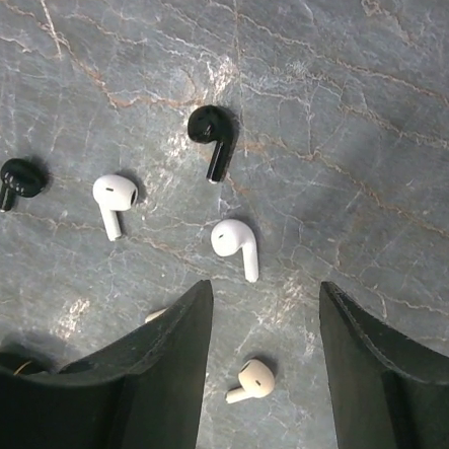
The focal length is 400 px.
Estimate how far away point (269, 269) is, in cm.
18.3
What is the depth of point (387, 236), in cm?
17.1
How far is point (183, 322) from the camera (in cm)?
10.4
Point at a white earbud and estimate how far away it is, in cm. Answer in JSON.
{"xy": [255, 375], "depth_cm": 19.0}
